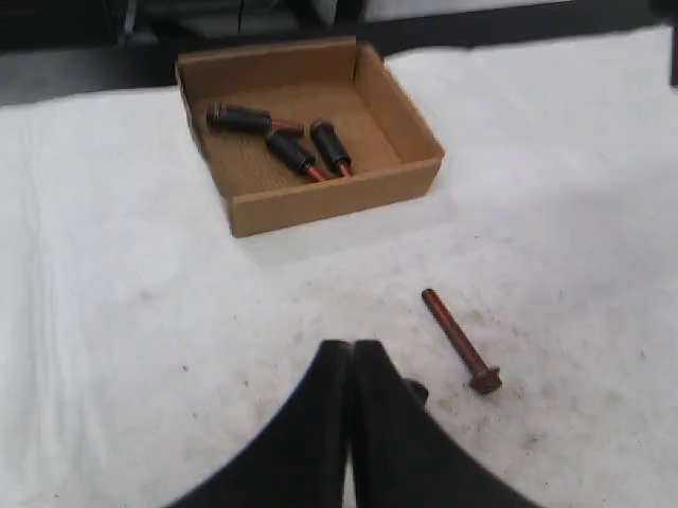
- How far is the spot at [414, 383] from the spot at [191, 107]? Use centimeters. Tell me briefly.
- Approximately 27.4 cm.
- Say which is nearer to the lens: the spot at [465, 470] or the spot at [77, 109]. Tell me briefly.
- The spot at [465, 470] is the nearer one.
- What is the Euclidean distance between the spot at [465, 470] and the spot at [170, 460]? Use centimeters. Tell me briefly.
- Roughly 23.5 cm.
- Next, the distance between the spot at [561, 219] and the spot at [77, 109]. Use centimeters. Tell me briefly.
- ~38.9 cm
